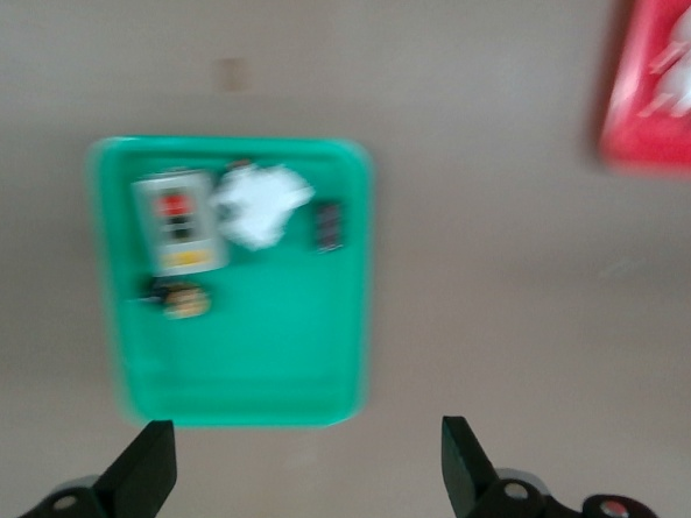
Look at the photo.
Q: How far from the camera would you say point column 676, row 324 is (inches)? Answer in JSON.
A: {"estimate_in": 21.7}
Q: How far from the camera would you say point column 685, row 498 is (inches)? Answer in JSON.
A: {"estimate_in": 25.4}
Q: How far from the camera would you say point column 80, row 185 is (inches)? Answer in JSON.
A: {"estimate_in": 18.1}
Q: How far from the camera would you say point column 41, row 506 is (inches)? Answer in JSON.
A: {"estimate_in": 4.0}
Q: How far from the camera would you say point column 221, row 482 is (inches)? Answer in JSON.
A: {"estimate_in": 23.5}
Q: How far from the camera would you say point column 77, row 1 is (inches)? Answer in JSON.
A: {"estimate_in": 16.0}
